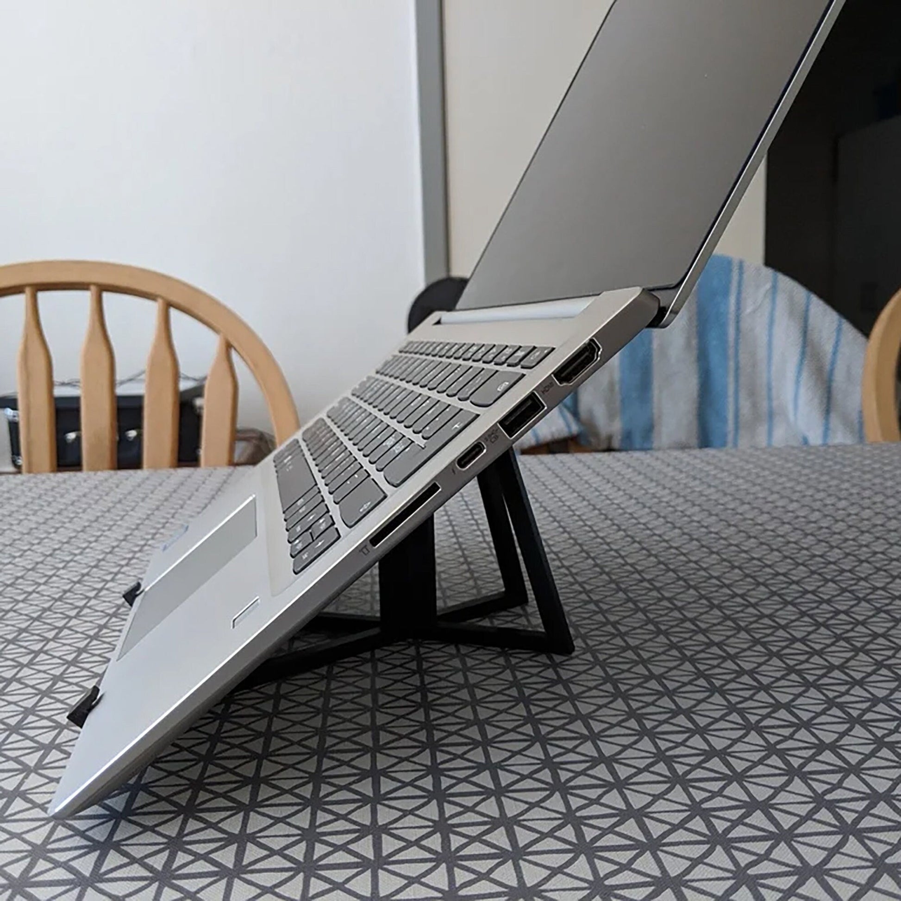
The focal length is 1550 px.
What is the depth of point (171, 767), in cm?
44.3
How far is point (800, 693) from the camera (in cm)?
47.3
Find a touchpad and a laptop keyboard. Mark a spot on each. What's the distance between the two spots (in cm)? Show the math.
Touchpad: at (191, 571), depth ~ 53.3 cm
Laptop keyboard: at (386, 433), depth ~ 48.3 cm
Difference in the image plane ~ 8.4 cm
Depth difference = 53.3 - 48.3 = 5.0 cm
Total distance = sqrt(difference in the image plane**2 + depth difference**2) = sqrt(8.4**2 + 5.0**2) = 9.8 cm
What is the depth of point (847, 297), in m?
2.066
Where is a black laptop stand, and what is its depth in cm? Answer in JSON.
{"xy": [422, 591], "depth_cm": 52.9}
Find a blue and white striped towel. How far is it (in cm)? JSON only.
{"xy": [730, 372], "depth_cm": 163.1}
